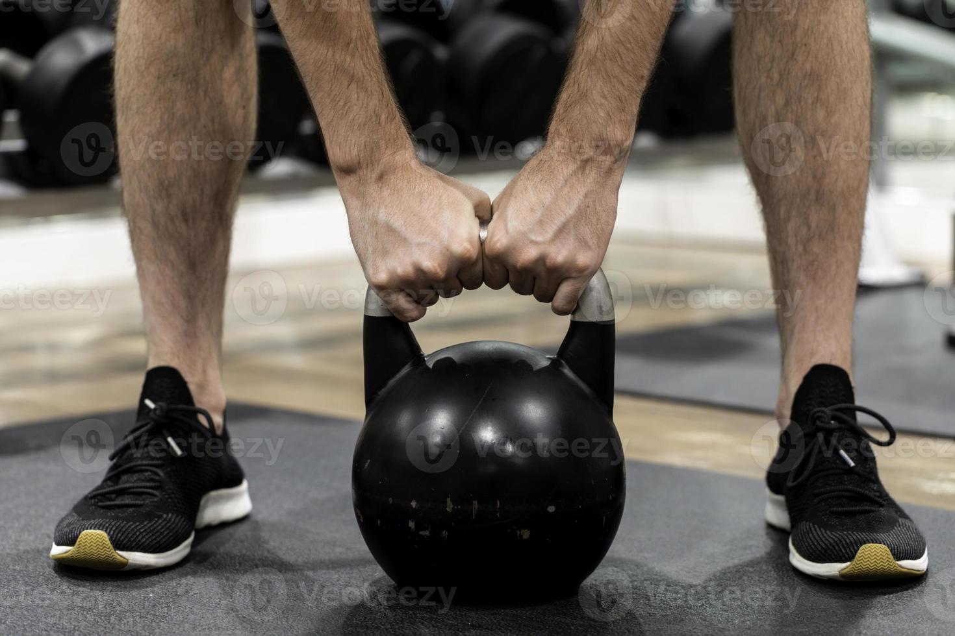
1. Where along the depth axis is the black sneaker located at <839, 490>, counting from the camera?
57.5 in
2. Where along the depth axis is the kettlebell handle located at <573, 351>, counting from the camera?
54.3 in
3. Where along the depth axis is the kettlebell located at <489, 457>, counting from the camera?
51.5 in
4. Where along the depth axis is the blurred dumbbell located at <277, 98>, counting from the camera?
92.7 in
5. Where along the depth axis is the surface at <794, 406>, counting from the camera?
60.1 in
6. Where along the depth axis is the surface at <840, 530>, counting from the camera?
55.9 in
